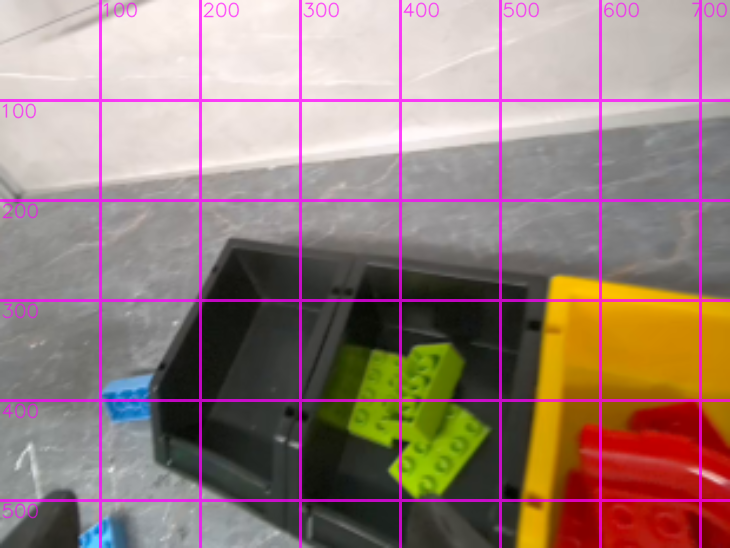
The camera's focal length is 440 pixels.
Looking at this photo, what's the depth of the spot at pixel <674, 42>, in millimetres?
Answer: 452 mm
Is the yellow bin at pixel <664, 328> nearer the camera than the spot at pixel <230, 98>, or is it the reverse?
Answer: the yellow bin at pixel <664, 328>
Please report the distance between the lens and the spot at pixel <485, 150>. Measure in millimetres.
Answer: 496 mm
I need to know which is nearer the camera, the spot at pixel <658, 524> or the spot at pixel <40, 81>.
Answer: the spot at pixel <658, 524>
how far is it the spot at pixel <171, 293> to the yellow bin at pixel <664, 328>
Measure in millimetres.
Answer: 410 mm
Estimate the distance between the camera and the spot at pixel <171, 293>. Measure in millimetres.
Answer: 461 mm
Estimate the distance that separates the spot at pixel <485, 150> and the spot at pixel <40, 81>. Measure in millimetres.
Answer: 597 mm
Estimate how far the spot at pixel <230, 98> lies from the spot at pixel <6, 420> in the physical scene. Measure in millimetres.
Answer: 439 mm
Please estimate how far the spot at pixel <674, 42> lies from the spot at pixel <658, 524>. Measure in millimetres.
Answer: 383 mm
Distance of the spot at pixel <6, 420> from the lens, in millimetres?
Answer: 401 mm
